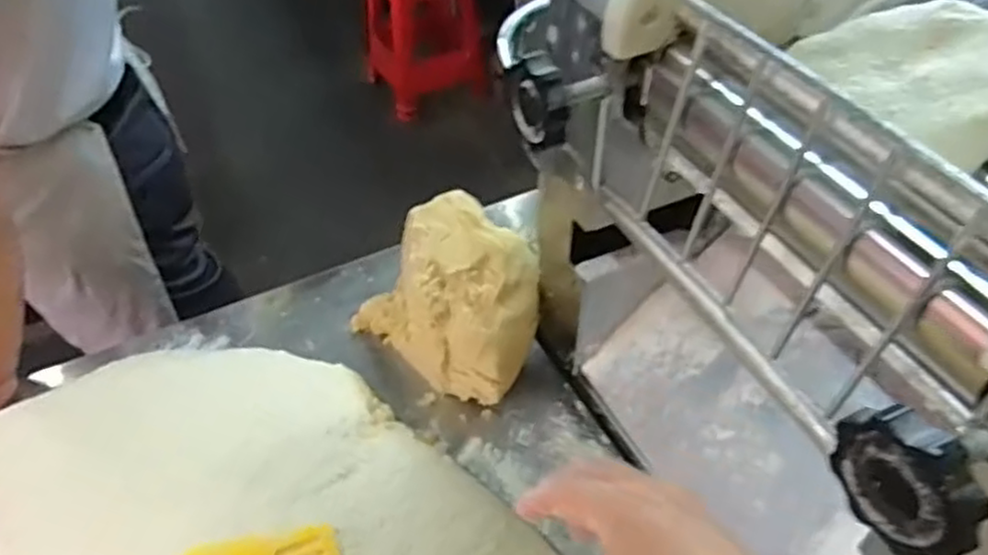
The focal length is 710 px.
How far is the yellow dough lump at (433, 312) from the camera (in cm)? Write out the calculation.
Endpoints: (512, 229), (429, 386)
Physical size ≈ 18.0 cm
Apparent size = sqrt((512 - 429)^2 + (386 - 229)^2) = 178 px
Distance = focal length * physical size / apparent size = 710 * 18.0 / 178 = 71.8 cm
